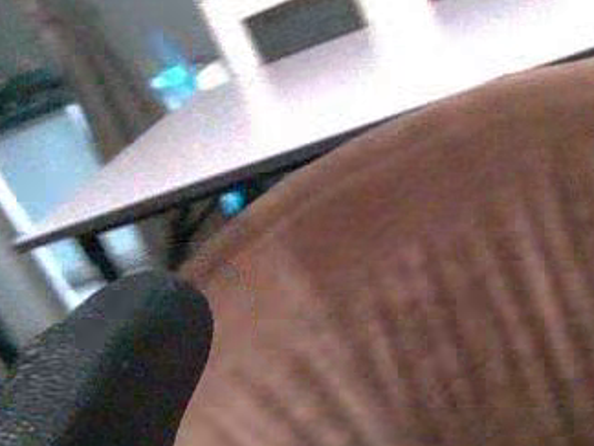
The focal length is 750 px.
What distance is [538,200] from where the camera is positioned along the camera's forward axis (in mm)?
631

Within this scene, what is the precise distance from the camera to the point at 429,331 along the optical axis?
0.656m

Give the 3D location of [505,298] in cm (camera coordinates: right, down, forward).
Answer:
(18.2, 6.5, 63.7)

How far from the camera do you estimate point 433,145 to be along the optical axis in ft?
2.258

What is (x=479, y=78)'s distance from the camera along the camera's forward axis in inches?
31.27

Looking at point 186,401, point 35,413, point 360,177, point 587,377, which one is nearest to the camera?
point 35,413

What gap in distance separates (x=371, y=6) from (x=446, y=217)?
2.730ft

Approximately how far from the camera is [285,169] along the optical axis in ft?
2.820

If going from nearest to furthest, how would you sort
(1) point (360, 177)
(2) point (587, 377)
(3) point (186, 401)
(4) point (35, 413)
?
(4) point (35, 413), (3) point (186, 401), (2) point (587, 377), (1) point (360, 177)

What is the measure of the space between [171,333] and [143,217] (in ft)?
2.883

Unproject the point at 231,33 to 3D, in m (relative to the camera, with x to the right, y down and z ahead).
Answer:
(-0.122, -0.363, 1.475)

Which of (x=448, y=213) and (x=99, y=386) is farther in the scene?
(x=448, y=213)

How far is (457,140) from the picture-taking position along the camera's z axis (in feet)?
2.223

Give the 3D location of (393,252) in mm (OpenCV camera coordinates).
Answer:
(88, 26, 671)

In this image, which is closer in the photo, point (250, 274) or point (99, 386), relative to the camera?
point (99, 386)

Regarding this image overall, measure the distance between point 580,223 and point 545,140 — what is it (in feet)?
0.260

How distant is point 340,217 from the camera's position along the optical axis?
0.694 meters

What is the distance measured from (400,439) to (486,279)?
0.165m

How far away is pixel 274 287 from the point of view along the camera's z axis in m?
0.684

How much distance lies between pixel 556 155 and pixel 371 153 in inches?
6.97

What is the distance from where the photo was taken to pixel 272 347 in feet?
2.178

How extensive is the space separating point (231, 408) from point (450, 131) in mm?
318

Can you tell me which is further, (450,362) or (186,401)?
(450,362)
